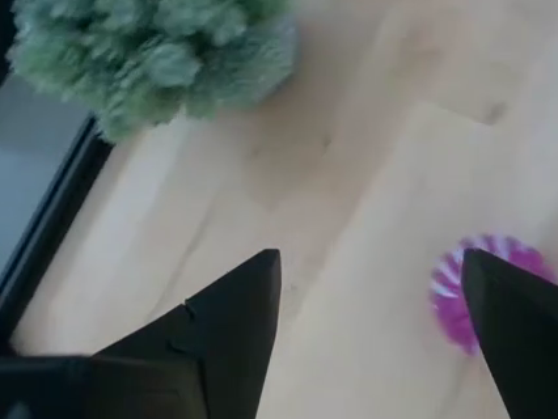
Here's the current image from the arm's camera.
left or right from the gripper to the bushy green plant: Left
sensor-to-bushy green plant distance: 18.5 cm
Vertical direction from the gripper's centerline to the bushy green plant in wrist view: Up
